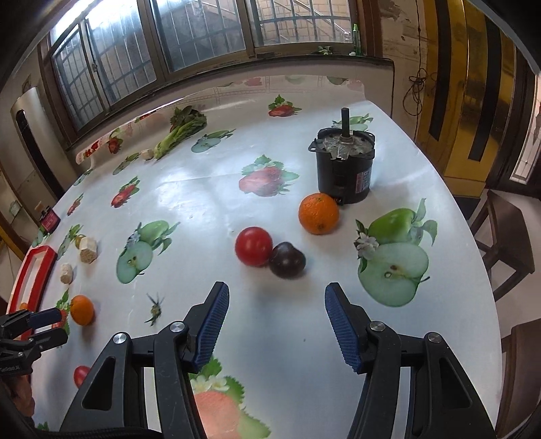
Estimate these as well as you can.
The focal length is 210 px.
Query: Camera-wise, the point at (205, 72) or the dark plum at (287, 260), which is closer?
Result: the dark plum at (287, 260)
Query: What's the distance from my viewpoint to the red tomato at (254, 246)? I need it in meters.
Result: approximately 0.156 meters
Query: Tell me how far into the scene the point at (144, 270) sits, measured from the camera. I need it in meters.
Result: approximately 0.186 meters
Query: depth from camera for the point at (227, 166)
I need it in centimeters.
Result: approximately 28.6 centimeters
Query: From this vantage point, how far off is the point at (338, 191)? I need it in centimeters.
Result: approximately 19.1 centimeters
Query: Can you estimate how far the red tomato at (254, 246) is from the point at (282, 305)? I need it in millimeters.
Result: approximately 49 millimeters
